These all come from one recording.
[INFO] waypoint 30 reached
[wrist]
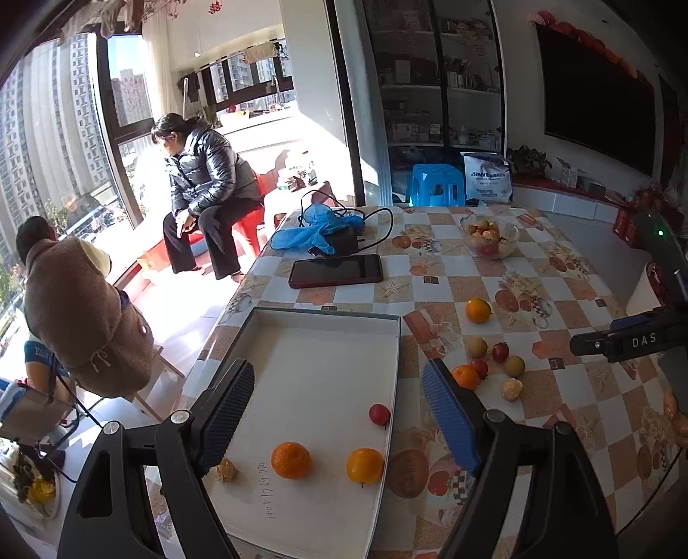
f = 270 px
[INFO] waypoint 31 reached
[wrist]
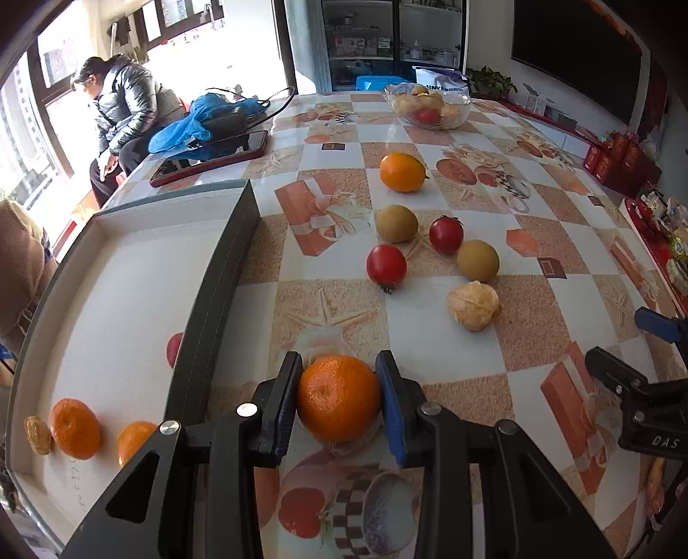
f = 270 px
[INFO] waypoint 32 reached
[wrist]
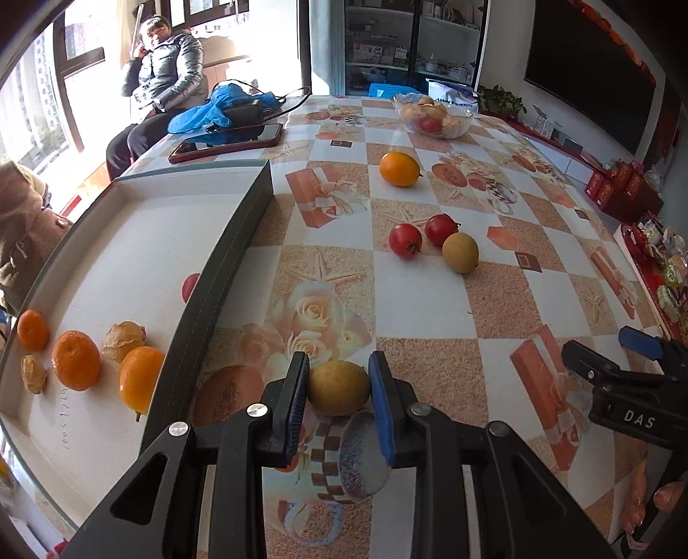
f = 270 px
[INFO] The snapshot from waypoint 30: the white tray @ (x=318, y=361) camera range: 0.324 metres
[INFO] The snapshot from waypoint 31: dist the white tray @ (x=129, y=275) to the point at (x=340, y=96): 0.467 metres
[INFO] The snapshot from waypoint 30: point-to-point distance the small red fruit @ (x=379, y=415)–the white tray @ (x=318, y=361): 0.111 metres
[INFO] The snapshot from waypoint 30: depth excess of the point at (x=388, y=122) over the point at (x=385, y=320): 1.226 metres
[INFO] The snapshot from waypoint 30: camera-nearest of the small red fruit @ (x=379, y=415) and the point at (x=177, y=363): the small red fruit @ (x=379, y=415)
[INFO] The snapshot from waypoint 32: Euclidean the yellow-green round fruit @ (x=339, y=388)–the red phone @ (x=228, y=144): 0.325 metres
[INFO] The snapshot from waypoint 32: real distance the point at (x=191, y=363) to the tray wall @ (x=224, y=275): 0.057 metres
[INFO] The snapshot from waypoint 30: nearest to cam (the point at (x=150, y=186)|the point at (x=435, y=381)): the point at (x=435, y=381)
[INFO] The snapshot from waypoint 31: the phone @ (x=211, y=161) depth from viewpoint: 0.257 metres
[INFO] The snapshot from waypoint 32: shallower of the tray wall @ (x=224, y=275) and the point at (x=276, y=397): the point at (x=276, y=397)
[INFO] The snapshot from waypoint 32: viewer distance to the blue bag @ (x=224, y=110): 0.310 metres
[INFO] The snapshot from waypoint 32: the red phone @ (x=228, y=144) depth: 0.281 metres
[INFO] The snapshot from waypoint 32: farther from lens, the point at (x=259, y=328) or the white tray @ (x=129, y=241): the white tray @ (x=129, y=241)
